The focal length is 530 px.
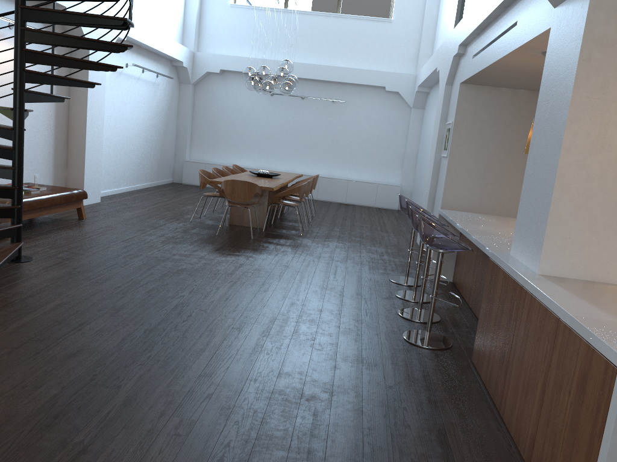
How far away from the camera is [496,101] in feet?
24.2

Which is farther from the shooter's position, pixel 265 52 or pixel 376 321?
pixel 265 52

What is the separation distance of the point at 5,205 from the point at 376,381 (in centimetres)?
396

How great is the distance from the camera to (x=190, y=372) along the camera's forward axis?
3327 mm

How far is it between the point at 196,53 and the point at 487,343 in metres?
11.8

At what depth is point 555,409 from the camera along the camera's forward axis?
2.45 meters

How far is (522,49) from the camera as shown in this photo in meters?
4.72

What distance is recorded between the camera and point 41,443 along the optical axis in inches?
96.6

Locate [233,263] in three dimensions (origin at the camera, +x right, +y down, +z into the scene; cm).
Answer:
(-87, 37, 620)

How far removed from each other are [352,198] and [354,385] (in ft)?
33.8

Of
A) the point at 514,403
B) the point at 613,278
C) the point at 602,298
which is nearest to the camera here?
the point at 602,298

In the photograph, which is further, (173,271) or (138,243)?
(138,243)

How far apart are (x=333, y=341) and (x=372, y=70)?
10299 mm

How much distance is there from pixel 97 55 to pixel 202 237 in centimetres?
380

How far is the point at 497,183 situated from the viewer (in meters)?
7.55

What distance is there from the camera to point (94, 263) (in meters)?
5.52

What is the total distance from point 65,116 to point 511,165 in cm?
690

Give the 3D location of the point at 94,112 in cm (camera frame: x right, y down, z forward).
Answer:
(-356, -197, 889)

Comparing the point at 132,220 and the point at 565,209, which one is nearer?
the point at 565,209

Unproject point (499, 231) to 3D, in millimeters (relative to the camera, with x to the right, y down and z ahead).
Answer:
(1795, 3, 5012)

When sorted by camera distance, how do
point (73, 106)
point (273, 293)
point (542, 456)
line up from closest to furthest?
point (542, 456) → point (273, 293) → point (73, 106)

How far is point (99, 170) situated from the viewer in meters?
9.31

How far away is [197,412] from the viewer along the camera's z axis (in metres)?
2.87
